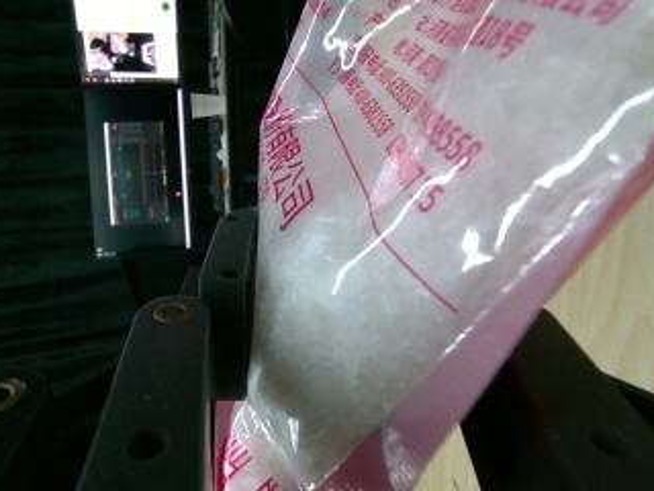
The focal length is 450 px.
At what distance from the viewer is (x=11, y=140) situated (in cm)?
212.0

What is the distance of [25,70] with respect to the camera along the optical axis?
2097 millimetres

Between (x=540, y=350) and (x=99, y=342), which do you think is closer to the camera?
(x=540, y=350)

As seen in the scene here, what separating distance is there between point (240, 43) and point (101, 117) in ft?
2.93

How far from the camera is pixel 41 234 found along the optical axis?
86.83 inches

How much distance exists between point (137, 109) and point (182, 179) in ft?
1.08

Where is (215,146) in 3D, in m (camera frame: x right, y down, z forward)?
(-0.411, -0.364, 1.603)

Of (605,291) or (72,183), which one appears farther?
(72,183)

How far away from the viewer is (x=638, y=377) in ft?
0.71

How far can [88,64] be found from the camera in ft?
5.37

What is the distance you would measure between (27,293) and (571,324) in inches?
103.64

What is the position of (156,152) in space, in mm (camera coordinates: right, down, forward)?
(-712, -388, 1794)

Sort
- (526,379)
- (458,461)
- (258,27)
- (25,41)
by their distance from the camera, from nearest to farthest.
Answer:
(526,379) < (458,461) < (258,27) < (25,41)

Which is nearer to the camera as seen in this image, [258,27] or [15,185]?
[258,27]

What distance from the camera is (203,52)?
1852 mm

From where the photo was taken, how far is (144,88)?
173.7 centimetres

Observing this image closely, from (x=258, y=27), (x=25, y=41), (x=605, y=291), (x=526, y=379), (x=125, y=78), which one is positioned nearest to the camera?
(x=526, y=379)

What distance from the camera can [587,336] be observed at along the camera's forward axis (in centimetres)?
24.4

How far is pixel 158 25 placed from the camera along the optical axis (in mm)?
1669

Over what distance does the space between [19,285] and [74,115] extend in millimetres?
943

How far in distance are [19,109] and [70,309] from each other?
1.07 m

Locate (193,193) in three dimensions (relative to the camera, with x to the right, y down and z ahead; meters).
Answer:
(-0.573, -0.222, 1.853)

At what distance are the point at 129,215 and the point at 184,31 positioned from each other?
0.80 m
